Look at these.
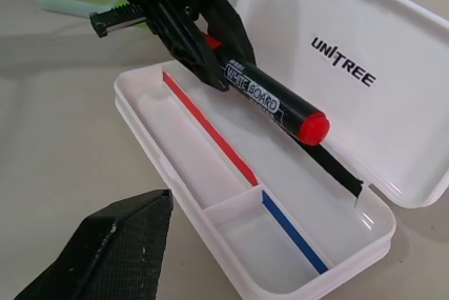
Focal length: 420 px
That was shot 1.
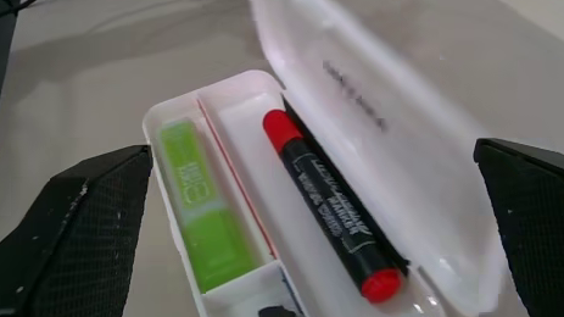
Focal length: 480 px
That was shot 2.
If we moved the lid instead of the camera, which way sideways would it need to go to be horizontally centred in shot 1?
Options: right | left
left
